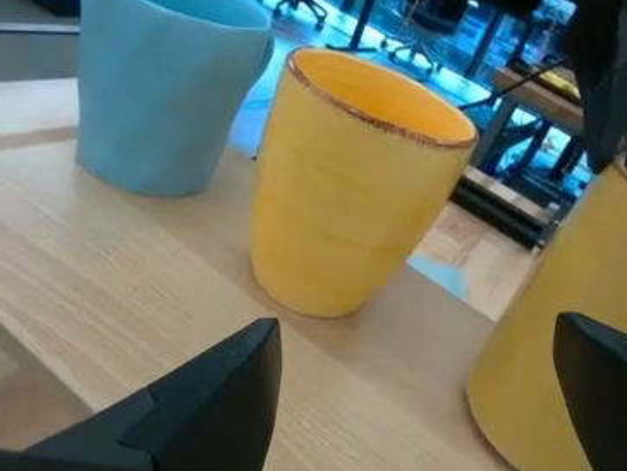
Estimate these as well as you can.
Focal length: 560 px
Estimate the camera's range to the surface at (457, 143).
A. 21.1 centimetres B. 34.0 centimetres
A
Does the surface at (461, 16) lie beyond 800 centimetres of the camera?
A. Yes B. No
B
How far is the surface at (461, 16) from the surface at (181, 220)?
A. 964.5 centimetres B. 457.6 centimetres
B
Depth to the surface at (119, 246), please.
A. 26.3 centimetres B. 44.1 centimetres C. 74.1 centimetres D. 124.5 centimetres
A
